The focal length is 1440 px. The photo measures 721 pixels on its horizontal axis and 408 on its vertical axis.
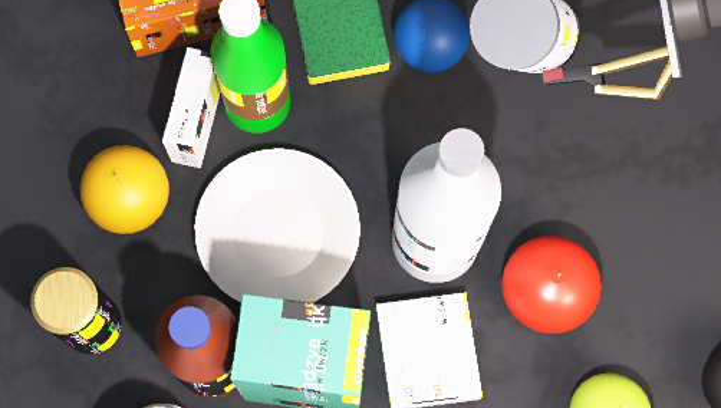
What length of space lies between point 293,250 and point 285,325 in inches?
7.50

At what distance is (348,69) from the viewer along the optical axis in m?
1.28

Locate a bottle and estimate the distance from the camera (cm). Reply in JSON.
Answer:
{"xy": [524, 28], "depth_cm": 110.3}

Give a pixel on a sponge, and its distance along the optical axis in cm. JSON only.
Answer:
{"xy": [338, 15], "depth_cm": 129.0}

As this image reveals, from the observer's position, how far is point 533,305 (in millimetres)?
1194

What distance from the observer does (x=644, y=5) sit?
1322 millimetres

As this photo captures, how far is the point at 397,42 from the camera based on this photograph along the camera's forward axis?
49.92 inches

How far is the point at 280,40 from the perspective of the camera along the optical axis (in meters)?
1.16

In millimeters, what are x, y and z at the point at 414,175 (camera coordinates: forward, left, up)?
(1069, -40, 21)

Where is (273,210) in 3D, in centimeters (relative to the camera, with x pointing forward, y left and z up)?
(127.2, 7.7, -0.6)

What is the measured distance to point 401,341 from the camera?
48.20 inches

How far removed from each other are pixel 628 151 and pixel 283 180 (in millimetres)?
305

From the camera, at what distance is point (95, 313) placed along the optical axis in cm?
112.7

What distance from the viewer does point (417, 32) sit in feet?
4.09

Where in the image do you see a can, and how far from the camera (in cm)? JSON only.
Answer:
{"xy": [75, 311], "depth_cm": 111.9}

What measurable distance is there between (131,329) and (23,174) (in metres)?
0.17
